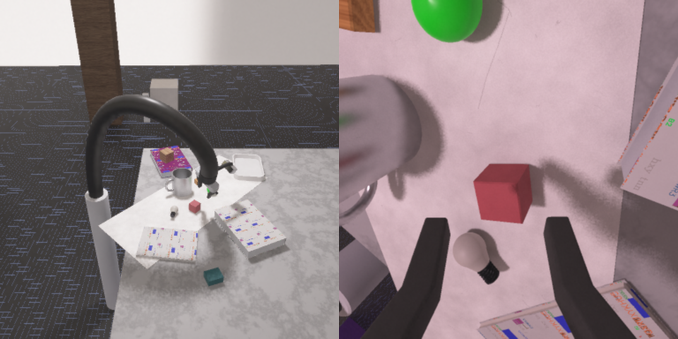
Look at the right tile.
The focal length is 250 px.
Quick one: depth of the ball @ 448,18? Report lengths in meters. 0.128 meters
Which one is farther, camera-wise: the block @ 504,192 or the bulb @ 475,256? The bulb
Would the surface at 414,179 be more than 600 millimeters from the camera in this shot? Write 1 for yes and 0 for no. 0
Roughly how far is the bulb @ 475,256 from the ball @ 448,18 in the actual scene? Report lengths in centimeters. 17.8 centimeters
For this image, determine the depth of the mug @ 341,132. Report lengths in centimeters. 14.0 centimeters
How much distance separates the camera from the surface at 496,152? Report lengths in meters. 0.194 meters
